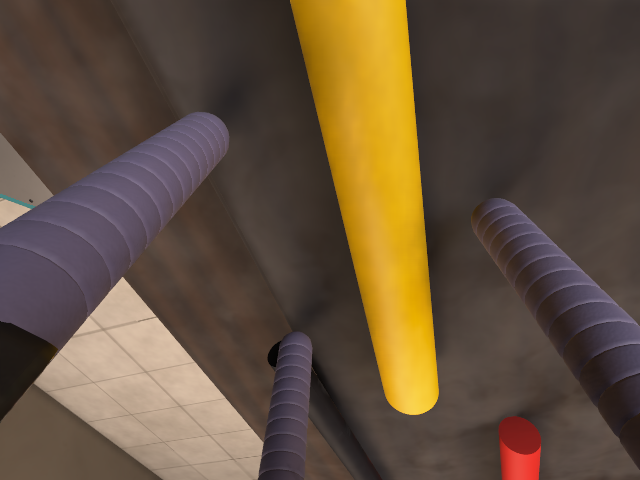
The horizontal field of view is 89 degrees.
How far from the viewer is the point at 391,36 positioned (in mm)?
82

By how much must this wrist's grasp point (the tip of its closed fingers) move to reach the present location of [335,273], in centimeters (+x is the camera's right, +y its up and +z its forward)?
(0.2, -1.7, 1.9)

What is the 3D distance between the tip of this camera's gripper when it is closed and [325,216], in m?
0.01

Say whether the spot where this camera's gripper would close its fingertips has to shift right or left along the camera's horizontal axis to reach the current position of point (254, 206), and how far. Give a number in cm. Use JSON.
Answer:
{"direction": "left", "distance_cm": 3.4}

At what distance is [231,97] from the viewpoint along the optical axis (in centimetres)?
11.7

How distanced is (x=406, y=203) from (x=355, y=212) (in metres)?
0.02

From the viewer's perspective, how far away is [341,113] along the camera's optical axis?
9.2 centimetres

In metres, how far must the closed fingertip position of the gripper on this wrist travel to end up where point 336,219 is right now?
0.01

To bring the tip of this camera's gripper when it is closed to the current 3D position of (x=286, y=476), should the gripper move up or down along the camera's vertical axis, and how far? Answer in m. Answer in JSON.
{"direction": "down", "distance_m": 0.082}

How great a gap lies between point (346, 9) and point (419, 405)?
6.81 inches

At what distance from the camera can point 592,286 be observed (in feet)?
0.26

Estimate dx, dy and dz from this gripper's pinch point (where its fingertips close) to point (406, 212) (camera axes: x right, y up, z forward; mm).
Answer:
(24, 9, -32)

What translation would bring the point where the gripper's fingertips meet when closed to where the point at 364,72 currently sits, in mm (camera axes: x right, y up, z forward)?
(6, 43, -56)

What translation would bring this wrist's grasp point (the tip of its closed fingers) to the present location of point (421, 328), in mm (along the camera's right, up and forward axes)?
(38, -38, -1)

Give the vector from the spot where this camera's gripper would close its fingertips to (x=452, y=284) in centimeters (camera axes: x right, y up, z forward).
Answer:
(6.0, -2.2, 2.1)

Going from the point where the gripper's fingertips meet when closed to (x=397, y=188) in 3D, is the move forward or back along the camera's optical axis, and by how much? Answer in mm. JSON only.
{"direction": "back", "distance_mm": 38}

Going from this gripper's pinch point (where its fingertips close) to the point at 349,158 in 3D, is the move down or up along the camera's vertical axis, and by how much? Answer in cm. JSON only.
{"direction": "up", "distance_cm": 2.5}

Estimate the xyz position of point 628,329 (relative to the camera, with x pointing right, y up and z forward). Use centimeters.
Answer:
(6.4, -1.9, 6.8)

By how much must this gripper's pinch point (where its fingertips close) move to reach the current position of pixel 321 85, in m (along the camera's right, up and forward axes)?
(-0.005, 0.043, -0.050)
